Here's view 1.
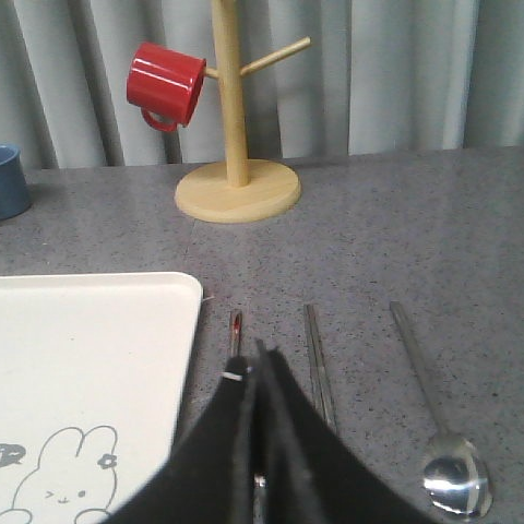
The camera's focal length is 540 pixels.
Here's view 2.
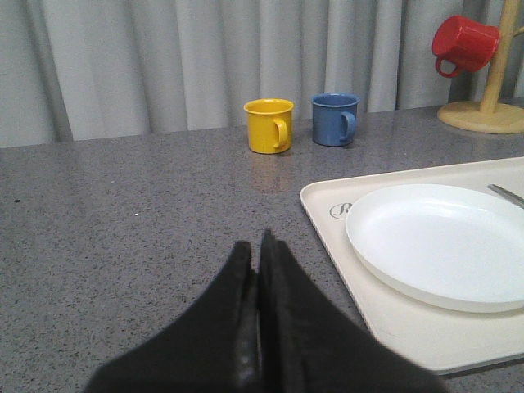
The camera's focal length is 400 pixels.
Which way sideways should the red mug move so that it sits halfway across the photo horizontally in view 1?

Right

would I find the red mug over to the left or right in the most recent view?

Right

